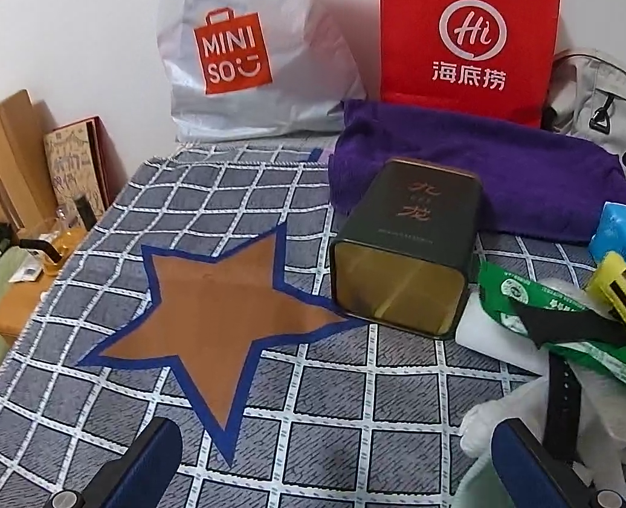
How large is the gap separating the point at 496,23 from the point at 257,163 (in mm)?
343

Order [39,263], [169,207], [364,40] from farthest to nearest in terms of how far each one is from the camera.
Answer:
1. [39,263]
2. [364,40]
3. [169,207]

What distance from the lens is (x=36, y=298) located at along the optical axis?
531 millimetres

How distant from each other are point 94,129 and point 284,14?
524 millimetres

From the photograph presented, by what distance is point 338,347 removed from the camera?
223 millimetres

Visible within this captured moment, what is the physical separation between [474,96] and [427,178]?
0.268 metres

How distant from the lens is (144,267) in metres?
0.288

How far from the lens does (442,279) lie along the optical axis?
0.631 ft

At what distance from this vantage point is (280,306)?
25.0cm

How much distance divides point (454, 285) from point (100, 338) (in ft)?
0.778

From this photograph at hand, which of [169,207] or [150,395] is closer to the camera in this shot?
[150,395]

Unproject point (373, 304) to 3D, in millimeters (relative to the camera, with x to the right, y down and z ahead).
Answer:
(38, 32, 229)

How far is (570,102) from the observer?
40.8cm

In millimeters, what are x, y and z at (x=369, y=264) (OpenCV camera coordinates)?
(32, 6, 208)

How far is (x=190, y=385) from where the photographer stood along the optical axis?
206 mm

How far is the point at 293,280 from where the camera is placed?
26.9 centimetres

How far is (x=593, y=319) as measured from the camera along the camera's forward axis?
145mm

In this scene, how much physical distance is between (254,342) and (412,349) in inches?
3.91

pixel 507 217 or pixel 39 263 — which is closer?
pixel 507 217

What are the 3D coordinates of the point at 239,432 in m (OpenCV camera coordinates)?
(-0.041, 0.095, 0.181)

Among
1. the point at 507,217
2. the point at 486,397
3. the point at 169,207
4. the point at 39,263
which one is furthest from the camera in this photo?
the point at 39,263

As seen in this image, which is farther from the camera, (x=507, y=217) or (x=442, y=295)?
(x=507, y=217)

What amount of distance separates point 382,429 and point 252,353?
0.091 meters
